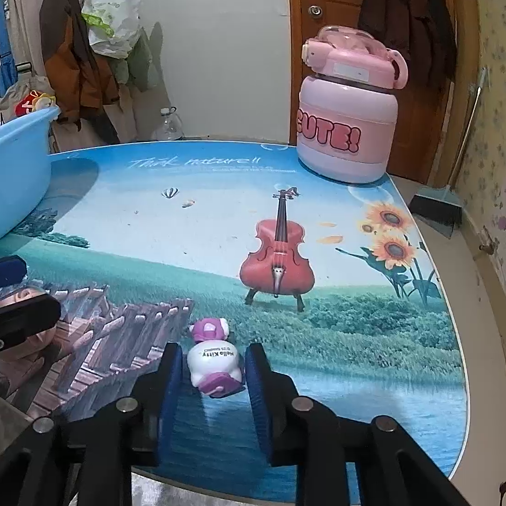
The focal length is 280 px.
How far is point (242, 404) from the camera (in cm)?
11.5
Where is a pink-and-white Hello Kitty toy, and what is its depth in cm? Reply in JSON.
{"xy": [213, 361], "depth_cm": 11.2}
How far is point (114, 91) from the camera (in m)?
1.047
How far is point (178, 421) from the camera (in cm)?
11.1
